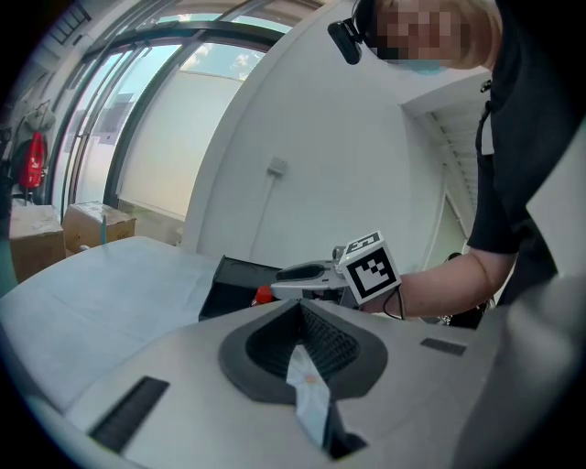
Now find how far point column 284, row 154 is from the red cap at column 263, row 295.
28.2 in

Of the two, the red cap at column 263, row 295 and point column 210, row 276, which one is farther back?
point column 210, row 276

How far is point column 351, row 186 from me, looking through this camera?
33.8 in

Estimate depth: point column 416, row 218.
45.6 in

